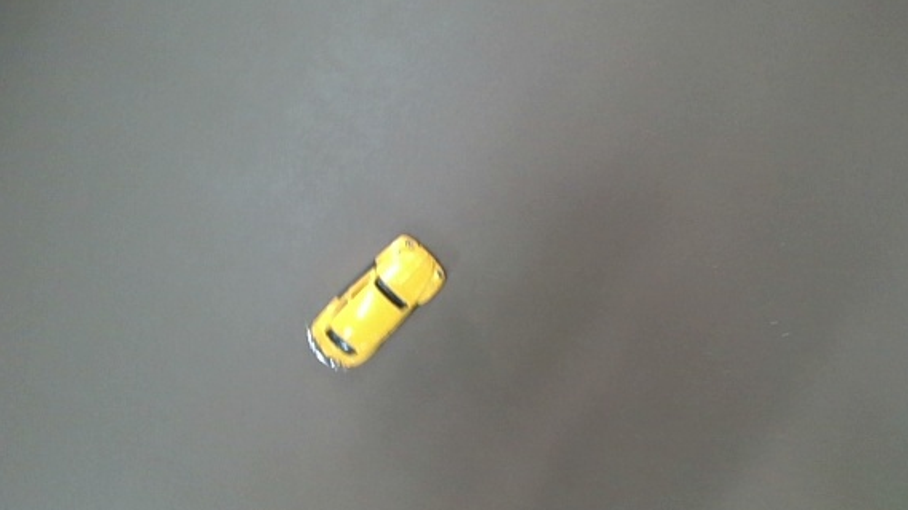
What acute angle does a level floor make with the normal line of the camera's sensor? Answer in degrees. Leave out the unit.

82

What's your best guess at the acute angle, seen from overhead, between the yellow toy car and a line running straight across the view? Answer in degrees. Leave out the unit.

43

